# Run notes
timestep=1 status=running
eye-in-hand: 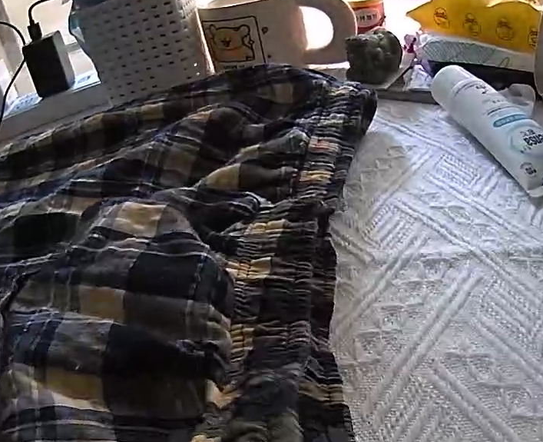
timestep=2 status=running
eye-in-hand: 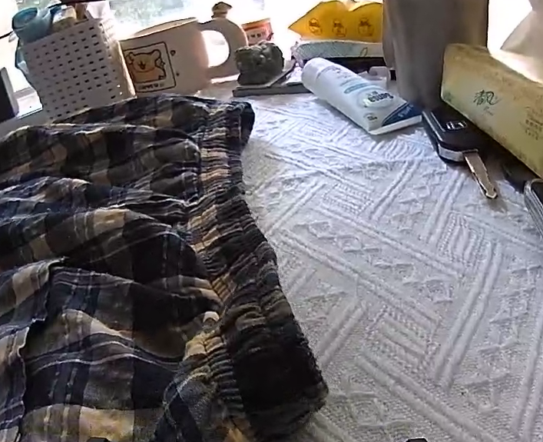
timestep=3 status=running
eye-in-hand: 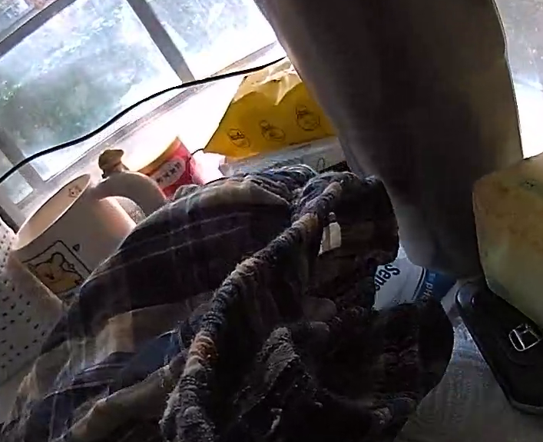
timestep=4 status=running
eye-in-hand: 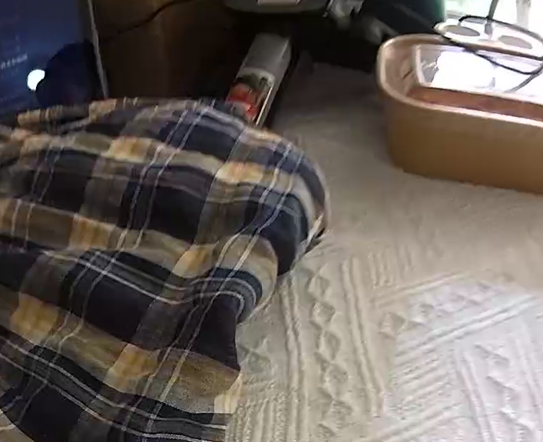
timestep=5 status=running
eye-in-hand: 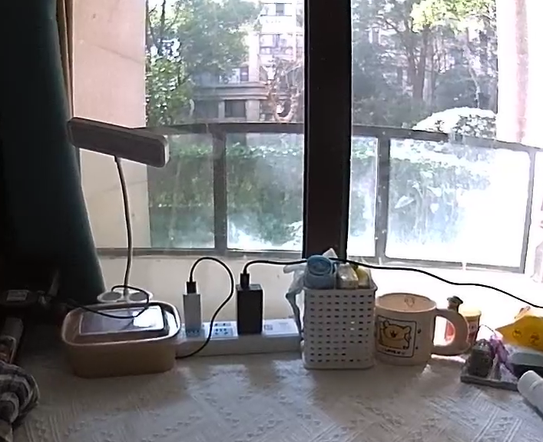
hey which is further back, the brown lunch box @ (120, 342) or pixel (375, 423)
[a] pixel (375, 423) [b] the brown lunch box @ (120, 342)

[b]

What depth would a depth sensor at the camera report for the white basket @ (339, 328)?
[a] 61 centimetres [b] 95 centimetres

[a]

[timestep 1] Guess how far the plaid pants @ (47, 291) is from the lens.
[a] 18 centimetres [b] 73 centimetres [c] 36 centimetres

[a]

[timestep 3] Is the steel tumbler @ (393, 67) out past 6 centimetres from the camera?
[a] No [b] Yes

[b]

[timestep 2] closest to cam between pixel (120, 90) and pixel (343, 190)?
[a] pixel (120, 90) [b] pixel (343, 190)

[b]

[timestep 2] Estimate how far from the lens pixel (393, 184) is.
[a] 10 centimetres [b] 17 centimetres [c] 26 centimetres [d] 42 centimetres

[c]

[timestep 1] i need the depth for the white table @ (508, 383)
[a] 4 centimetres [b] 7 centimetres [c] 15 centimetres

[c]

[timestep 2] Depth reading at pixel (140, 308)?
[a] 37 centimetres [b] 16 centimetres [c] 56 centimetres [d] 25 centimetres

[b]

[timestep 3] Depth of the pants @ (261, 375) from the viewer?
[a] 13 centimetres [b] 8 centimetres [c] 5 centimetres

[b]

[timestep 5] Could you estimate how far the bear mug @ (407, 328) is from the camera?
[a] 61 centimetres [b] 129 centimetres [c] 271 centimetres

[a]

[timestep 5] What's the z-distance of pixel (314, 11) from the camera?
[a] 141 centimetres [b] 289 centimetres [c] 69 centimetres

[c]

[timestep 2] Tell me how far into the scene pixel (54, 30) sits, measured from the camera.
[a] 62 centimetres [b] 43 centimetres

[b]

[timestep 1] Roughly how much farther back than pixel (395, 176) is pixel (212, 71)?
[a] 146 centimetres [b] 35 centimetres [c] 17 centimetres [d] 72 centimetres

[c]

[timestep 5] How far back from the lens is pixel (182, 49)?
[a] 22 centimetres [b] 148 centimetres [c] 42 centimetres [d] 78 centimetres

[d]

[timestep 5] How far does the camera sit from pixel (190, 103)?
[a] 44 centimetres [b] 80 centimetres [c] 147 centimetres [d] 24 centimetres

[b]

